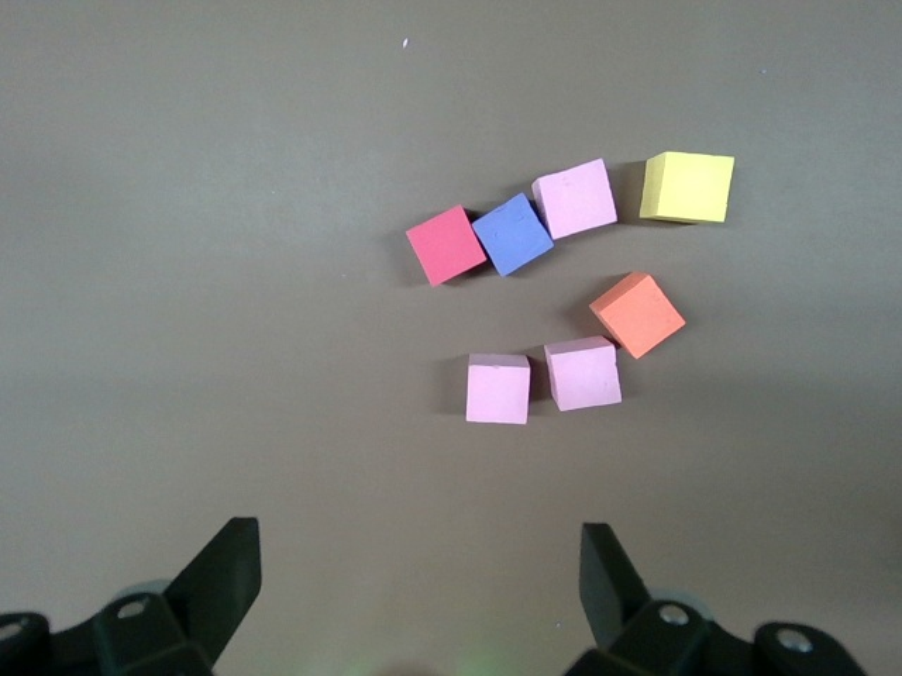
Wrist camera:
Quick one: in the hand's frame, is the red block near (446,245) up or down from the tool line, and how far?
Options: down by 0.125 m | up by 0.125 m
up by 0.125 m
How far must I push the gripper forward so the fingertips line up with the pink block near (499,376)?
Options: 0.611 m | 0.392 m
0.392 m
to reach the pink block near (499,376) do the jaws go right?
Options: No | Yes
Yes
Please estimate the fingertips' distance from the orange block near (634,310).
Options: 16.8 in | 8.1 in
16.8 in
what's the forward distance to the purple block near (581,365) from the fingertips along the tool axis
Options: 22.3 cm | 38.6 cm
38.6 cm
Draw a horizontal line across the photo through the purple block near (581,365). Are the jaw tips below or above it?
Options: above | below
below
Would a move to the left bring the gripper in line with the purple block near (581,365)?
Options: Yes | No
No
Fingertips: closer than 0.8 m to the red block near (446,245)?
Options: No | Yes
Yes
